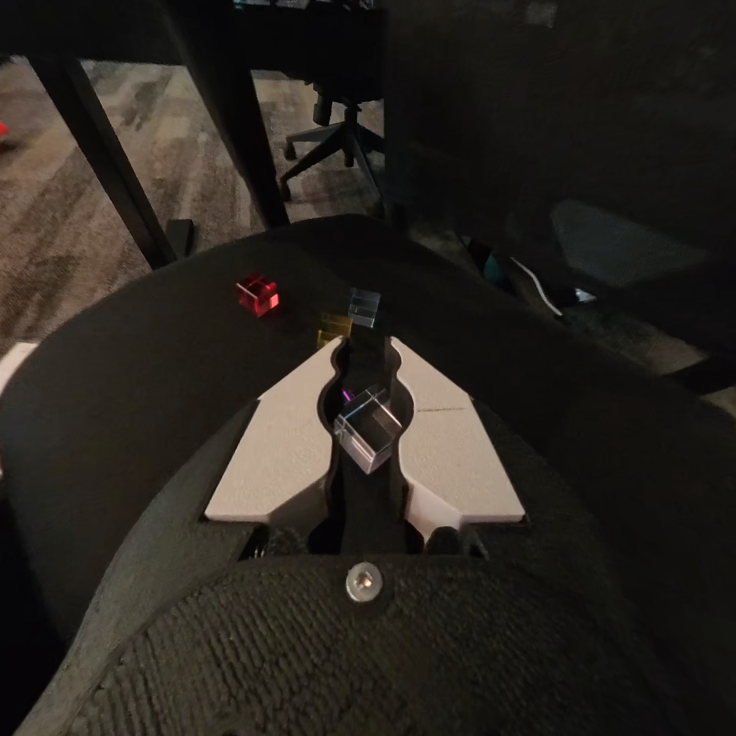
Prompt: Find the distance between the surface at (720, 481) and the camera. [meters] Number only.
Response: 0.224

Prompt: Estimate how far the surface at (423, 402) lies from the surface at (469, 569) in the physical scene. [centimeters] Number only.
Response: 4.9

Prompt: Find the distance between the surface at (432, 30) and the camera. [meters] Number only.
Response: 0.283

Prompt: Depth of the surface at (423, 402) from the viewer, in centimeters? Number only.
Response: 9.4

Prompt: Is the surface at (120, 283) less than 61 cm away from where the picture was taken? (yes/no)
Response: No.

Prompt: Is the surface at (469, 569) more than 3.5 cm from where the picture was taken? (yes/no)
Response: Yes.

